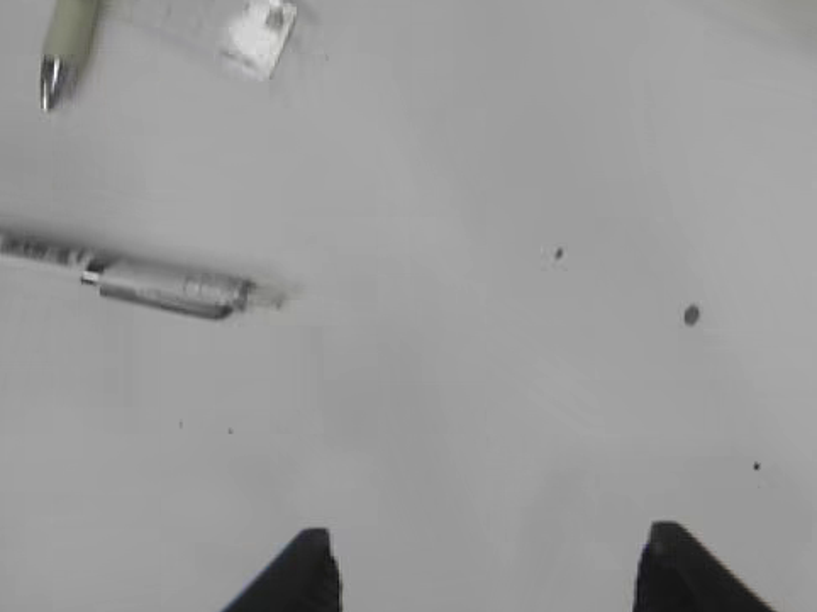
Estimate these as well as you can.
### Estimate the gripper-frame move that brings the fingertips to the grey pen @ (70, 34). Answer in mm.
123 left; 62 up; 182 forward

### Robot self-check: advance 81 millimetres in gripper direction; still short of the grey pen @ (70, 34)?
Yes.

